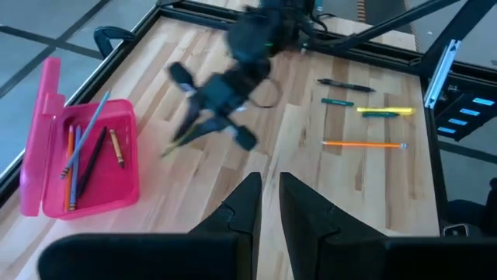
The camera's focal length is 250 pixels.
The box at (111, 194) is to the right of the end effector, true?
no
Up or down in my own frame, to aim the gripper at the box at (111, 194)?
The gripper should go down.
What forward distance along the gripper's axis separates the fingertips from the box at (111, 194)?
That'd be 11.0in.
